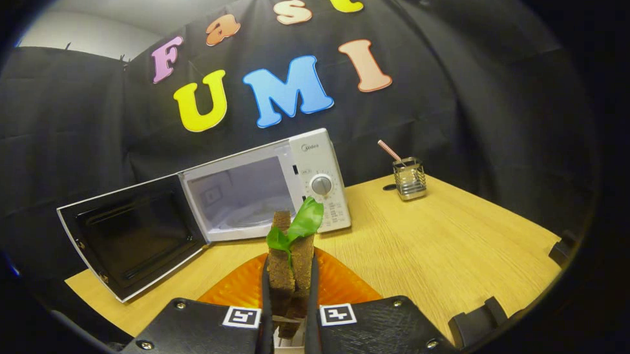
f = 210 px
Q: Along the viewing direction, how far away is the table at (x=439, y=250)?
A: about 26.6 cm
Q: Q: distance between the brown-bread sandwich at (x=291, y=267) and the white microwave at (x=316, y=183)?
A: about 31.2 cm
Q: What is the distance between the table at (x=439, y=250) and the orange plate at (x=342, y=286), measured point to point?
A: about 25.8 cm
